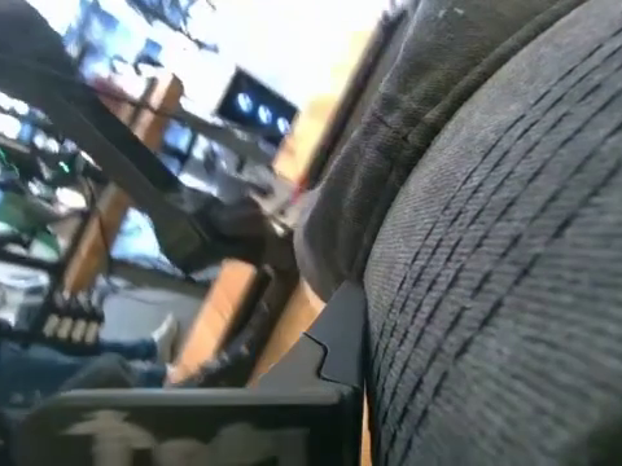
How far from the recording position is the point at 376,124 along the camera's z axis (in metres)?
0.11

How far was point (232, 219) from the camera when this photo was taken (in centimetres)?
45.0

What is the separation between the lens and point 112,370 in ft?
0.90

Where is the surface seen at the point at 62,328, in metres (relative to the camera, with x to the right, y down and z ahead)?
(-0.813, 0.313, 1.428)

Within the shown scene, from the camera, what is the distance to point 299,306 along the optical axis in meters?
0.51

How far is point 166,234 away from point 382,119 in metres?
0.38

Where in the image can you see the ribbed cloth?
(445,324)

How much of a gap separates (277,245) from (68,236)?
1.22 m

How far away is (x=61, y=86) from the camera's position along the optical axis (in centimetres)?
41.8

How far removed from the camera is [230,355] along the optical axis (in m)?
0.52

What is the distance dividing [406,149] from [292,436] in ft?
0.28

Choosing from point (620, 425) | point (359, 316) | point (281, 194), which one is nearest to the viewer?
point (620, 425)

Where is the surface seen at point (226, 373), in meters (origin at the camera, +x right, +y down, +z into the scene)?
(-0.101, 0.169, 0.512)

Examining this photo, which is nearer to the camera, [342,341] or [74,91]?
[342,341]

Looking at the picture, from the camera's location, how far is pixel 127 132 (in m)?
0.45

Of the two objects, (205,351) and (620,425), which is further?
(205,351)

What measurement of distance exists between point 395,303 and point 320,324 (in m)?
0.01

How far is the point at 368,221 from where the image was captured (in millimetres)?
115
